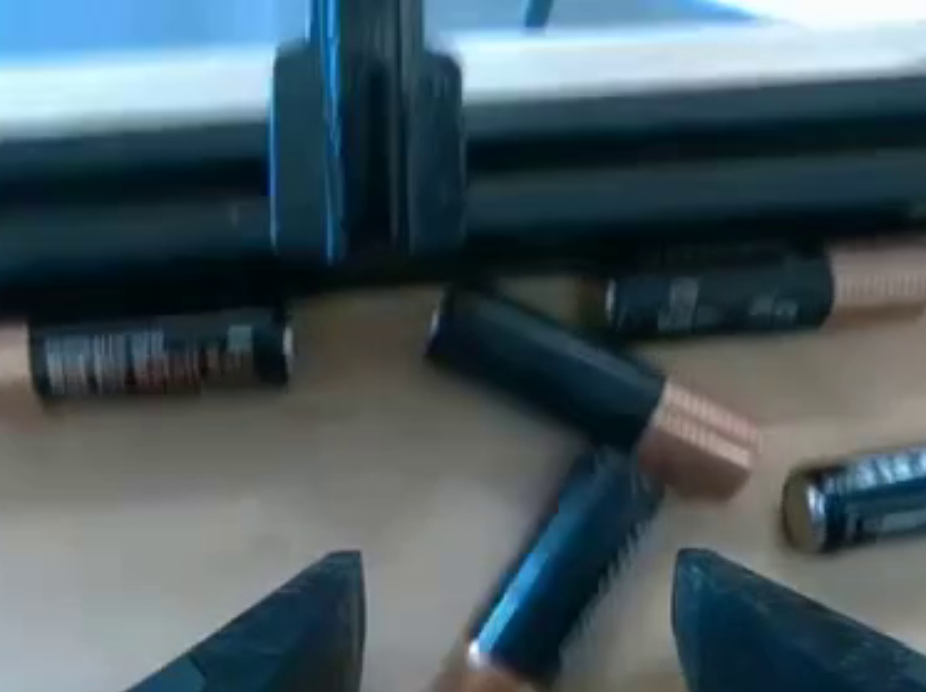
Lateral offset, tool tip to the black metal frame rail at x=641, y=169? [m]
=> 0.015 m right
Homework: in the wrist camera image, how far above or below the gripper axis is the black metal frame rail at x=641, y=169?
[A] 0.052 m down [B] 0.052 m up
=> [B]
